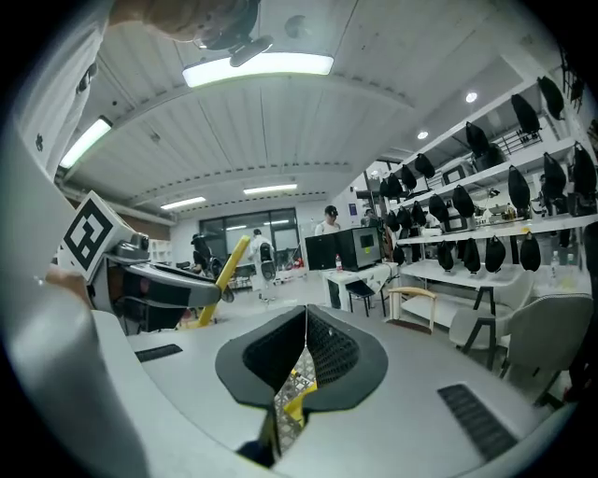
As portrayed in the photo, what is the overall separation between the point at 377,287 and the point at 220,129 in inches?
111.99

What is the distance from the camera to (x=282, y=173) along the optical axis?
2.75m

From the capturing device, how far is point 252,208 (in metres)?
4.54

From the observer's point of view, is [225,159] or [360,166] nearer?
[225,159]

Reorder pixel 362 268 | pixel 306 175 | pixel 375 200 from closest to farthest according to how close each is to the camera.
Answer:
pixel 362 268, pixel 306 175, pixel 375 200

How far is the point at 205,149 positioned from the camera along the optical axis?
180.4 cm

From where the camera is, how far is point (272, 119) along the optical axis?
156.4cm

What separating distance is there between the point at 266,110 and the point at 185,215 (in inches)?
186.73

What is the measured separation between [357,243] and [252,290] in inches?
139.18

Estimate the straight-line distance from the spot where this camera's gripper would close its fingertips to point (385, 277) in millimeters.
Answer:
1630

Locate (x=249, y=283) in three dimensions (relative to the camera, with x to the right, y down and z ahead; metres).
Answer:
(-1.691, 1.411, 4.123)

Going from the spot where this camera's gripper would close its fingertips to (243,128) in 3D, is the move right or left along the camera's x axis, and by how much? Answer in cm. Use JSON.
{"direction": "left", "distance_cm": 85.3}

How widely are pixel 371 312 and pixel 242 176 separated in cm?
336.1

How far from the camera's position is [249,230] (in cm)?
460.2

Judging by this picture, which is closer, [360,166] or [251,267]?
[360,166]

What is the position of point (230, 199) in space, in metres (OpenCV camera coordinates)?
(-2.323, -1.223, 4.056)

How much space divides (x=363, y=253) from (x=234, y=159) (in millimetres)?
2626

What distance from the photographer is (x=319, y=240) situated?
1.84m

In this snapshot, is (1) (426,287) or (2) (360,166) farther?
(2) (360,166)

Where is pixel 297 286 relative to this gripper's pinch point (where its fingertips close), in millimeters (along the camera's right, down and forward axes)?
(-177, 1282, 3686)

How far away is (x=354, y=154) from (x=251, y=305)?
153.81 inches

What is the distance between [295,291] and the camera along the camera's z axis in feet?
10.95

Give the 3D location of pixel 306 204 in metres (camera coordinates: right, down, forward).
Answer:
(0.061, -1.143, 4.761)

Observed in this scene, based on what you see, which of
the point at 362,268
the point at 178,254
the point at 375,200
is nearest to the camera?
the point at 362,268

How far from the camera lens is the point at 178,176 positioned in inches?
88.94

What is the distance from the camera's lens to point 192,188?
248.2cm

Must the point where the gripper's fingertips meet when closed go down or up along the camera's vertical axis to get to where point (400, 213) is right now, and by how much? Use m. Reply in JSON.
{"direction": "up", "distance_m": 0.324}
